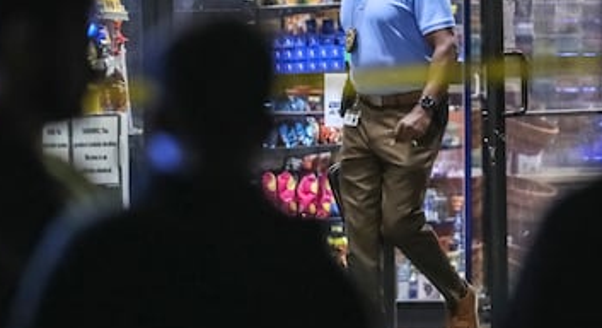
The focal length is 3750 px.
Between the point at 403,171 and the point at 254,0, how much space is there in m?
3.04

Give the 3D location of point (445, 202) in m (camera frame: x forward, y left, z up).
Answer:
(18.26, -0.71, -0.19)

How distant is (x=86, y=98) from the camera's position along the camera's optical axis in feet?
24.4

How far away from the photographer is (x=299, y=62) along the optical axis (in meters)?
17.4

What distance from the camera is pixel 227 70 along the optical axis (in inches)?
248

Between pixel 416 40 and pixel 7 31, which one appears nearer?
pixel 7 31

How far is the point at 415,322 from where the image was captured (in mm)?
18060

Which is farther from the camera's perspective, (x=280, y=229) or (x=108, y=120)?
(x=108, y=120)

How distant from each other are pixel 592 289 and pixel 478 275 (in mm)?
12172

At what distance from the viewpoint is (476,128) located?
18.1 meters

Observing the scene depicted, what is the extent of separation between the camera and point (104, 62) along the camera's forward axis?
1617cm

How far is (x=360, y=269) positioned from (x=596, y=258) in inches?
357

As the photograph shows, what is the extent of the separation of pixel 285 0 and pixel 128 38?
4.64 ft

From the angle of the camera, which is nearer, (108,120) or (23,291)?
(23,291)

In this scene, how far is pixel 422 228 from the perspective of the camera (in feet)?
48.9

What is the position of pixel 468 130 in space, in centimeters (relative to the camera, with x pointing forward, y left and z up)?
(1813, -81, 16)

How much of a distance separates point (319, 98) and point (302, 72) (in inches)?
6.8

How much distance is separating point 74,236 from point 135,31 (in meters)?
10.1

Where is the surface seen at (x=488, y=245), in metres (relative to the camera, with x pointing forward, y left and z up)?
(16.11, -0.81, -0.35)

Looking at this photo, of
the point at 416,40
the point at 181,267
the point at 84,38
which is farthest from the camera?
the point at 416,40

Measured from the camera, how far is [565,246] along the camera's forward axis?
5990 mm

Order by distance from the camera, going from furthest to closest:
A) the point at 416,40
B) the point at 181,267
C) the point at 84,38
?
the point at 416,40 > the point at 84,38 > the point at 181,267

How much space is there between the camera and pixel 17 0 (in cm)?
711
